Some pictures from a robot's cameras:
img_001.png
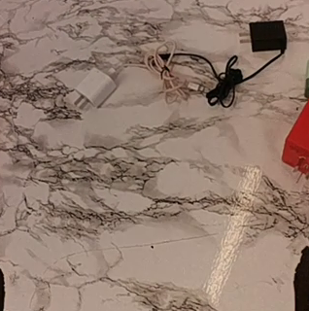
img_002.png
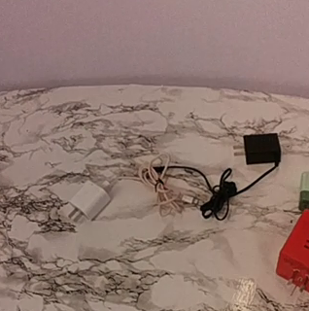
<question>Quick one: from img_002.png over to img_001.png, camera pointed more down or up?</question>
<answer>down</answer>
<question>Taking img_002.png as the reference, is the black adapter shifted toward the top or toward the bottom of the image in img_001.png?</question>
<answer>toward the top</answer>
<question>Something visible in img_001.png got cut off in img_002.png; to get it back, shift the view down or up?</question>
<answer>down</answer>
